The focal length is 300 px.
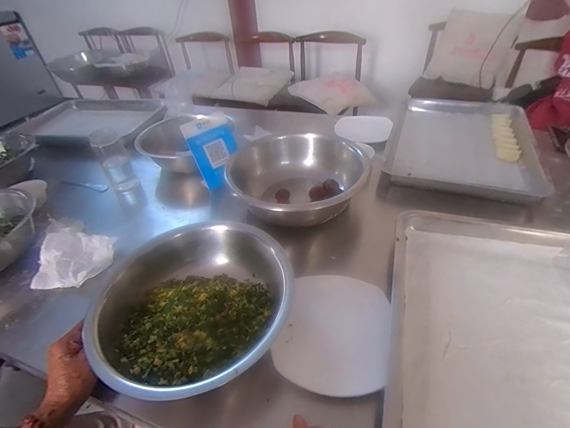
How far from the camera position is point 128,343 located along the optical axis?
425 millimetres

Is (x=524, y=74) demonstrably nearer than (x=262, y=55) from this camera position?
Yes

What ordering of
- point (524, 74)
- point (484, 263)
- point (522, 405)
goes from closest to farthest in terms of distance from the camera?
point (522, 405)
point (484, 263)
point (524, 74)

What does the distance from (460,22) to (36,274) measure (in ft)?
7.22

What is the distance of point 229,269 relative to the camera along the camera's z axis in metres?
0.56

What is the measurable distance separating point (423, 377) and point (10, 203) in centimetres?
92.2

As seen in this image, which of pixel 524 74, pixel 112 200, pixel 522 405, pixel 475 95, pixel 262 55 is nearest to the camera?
pixel 522 405

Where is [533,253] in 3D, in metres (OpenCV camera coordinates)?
(0.444, 0.071, 0.541)

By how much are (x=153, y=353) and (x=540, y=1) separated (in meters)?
1.67

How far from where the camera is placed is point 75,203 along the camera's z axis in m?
0.80

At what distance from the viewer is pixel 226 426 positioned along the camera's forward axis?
1.455ft

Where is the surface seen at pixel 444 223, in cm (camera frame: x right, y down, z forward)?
(30.5, 1.8, 57.8)

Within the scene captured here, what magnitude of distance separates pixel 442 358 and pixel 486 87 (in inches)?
71.51

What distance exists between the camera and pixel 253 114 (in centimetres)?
121.5

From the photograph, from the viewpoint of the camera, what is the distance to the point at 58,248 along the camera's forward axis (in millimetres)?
609

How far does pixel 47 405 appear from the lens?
369 mm

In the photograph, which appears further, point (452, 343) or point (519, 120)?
point (519, 120)

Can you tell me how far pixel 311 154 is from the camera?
0.76 meters

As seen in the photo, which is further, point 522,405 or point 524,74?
point 524,74

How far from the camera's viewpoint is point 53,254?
596 millimetres

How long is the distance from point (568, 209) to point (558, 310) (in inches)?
12.40

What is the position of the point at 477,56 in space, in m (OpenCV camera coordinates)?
(1.093, -0.894, 1.718)

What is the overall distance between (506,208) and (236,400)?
661mm
